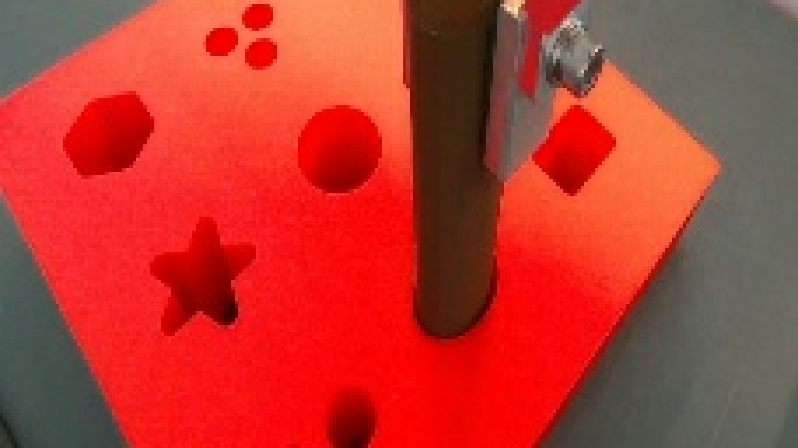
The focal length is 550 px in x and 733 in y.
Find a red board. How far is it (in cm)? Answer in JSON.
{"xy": [211, 194], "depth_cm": 21.3}
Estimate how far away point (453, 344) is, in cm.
19.3
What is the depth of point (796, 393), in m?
0.247
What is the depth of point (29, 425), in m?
0.221
